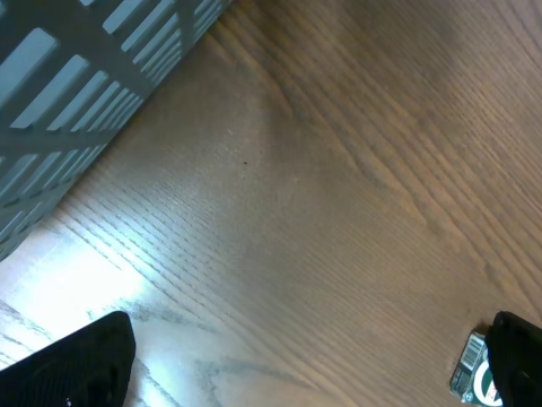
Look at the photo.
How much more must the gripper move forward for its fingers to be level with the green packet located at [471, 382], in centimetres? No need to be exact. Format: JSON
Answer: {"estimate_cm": 17}
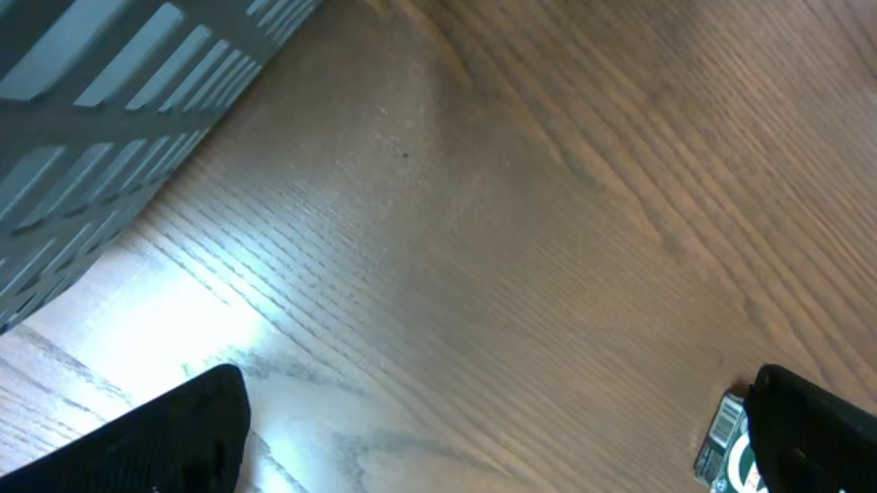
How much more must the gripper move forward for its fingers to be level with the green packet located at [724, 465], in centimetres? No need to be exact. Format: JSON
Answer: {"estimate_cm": 17}
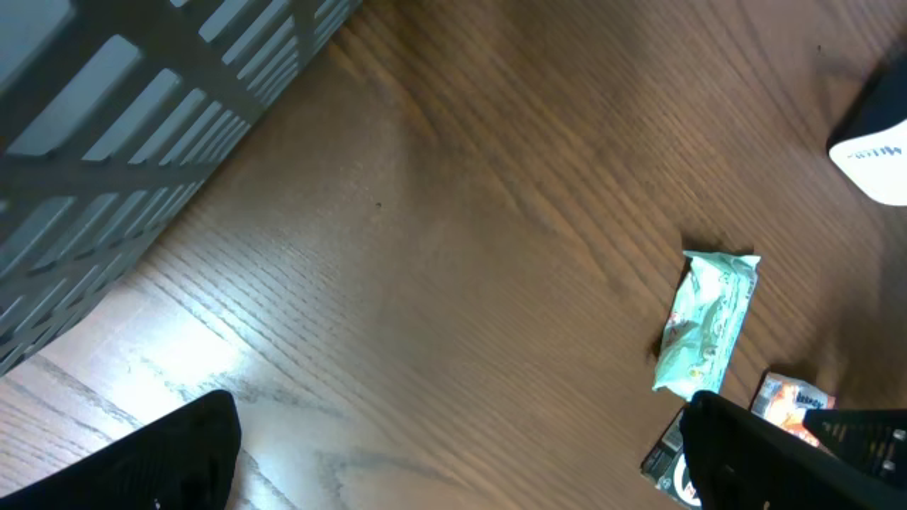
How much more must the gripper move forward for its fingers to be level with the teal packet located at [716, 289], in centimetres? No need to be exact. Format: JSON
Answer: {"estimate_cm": 22}
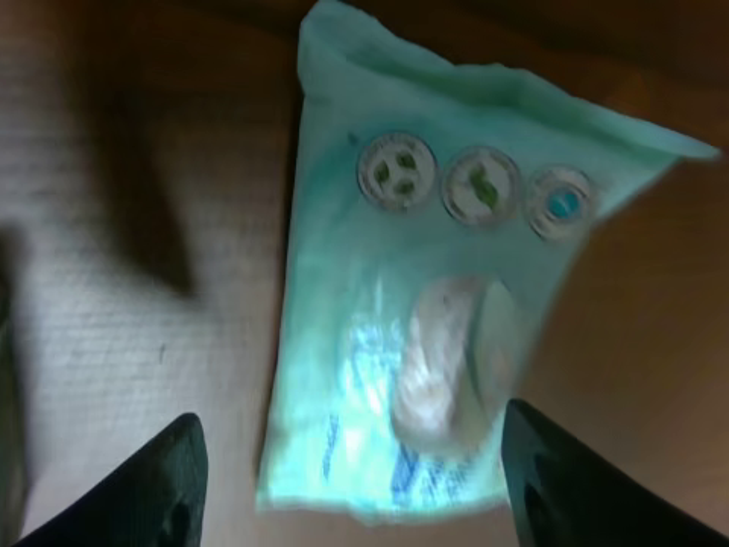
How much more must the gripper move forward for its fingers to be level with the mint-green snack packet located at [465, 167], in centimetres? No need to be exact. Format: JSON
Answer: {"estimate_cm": 4}
